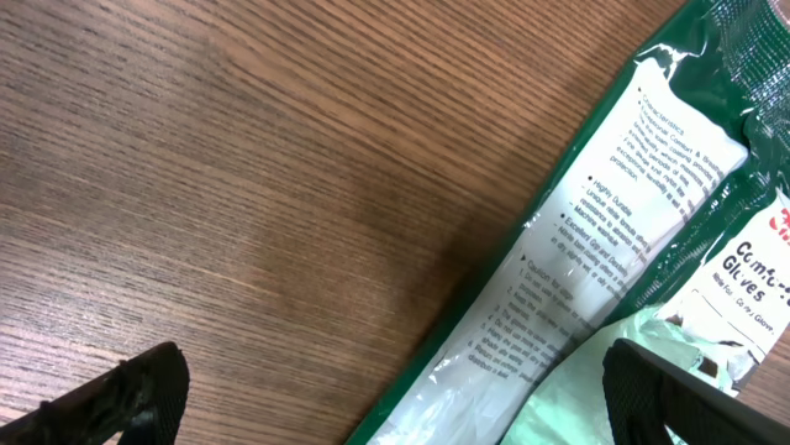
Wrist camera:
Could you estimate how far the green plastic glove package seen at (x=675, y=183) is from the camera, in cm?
14.7 cm.
